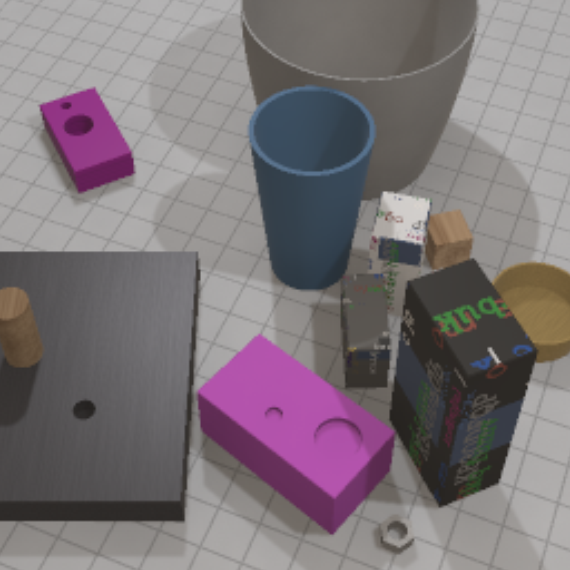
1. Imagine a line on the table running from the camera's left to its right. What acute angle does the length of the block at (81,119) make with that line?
63 degrees
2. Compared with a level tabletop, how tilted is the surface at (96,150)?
2 degrees
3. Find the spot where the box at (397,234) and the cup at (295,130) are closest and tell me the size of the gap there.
1.0 centimetres
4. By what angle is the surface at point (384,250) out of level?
89 degrees
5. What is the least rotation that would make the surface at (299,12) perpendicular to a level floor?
8 degrees
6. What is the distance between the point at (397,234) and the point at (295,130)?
8.8 centimetres
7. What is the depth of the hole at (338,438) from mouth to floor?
0.4 centimetres
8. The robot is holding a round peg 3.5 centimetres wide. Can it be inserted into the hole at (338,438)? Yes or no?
no
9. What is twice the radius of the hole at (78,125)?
2.0 centimetres
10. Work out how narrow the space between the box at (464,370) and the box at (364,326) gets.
1.9 centimetres
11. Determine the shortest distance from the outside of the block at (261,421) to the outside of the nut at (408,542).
1.7 centimetres
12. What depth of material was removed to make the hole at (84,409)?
1.0 centimetres
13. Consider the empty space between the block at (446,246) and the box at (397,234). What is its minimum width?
0.8 centimetres
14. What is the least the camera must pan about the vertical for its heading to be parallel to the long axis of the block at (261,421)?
49 degrees
